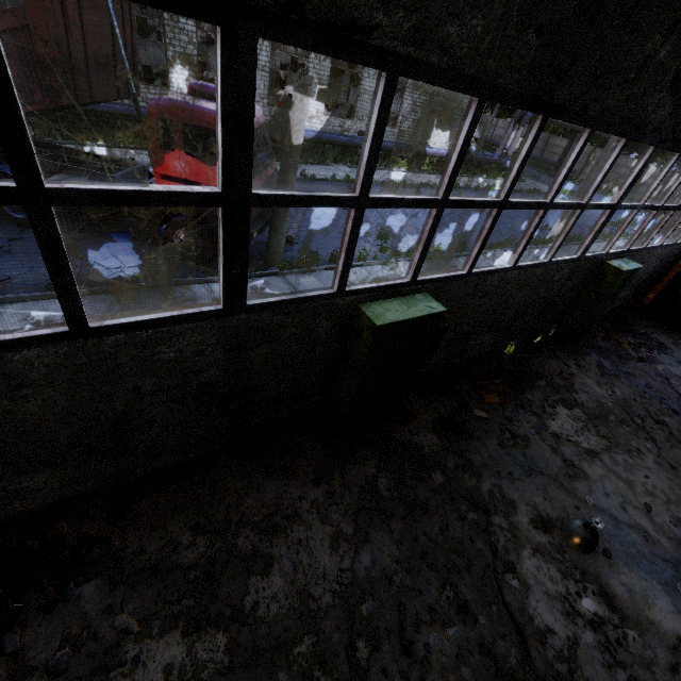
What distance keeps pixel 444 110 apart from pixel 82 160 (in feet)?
104

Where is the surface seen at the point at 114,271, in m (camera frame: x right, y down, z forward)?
(-5.57, -1.69, 8.38)

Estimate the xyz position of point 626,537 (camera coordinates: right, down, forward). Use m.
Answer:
(4.66, 3.22, 5.56)

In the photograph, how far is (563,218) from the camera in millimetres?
17891

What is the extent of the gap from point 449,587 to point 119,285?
8.56 meters

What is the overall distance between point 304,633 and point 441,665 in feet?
5.19

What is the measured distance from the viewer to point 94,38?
7371 mm

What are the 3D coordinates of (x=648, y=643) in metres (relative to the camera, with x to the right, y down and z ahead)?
(4.02, 3.95, 4.45)

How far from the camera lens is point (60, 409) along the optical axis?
3309mm

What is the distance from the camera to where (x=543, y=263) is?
6984 mm

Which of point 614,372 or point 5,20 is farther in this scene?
point 614,372

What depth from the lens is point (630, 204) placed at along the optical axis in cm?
742

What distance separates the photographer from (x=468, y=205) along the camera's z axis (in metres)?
4.64

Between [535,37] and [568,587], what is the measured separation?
679 centimetres

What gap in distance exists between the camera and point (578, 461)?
21.7 ft

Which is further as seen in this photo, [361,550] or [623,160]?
[623,160]

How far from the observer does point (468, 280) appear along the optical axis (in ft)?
19.0

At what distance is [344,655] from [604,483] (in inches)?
220

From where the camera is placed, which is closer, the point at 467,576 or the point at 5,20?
the point at 467,576

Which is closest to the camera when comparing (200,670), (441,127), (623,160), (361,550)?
(200,670)

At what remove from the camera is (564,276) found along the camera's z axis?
7910 mm

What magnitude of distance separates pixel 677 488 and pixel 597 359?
403 centimetres

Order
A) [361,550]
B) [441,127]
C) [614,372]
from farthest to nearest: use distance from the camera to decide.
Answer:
[441,127] > [614,372] > [361,550]
